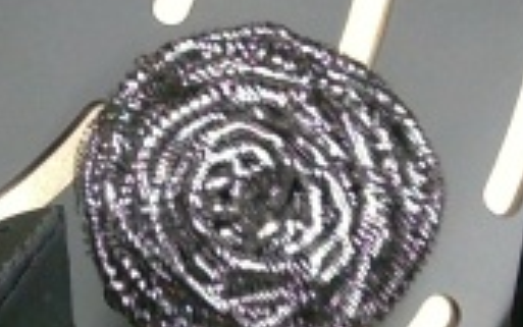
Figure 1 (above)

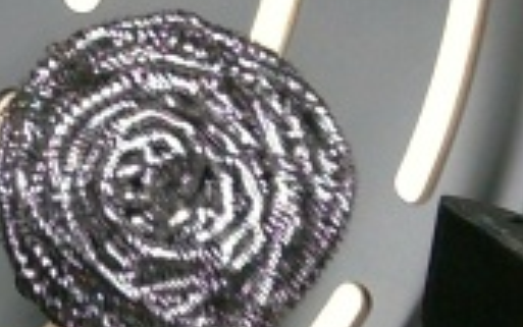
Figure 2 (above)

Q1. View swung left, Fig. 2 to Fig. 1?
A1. Yes.

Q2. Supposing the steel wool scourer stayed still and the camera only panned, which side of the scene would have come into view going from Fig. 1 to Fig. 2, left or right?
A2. Right.

